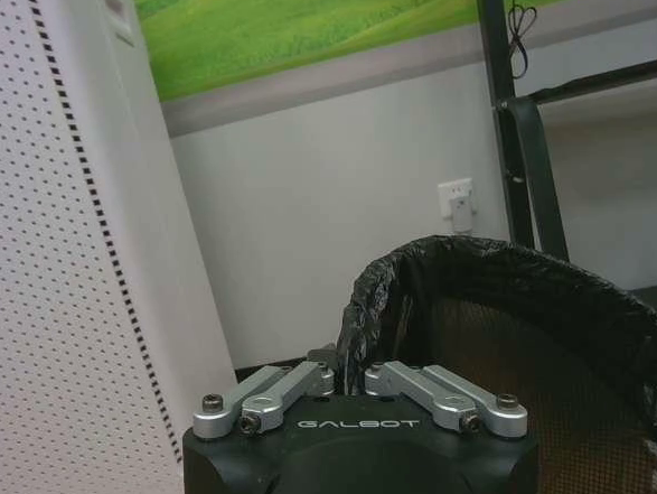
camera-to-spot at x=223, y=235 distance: 44.2 inches
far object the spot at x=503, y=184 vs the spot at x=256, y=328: the spot at x=256, y=328
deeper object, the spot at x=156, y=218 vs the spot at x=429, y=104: the spot at x=429, y=104
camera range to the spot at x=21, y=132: 21.6 inches
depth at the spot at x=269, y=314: 45.7 inches
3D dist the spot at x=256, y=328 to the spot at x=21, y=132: 29.4 inches
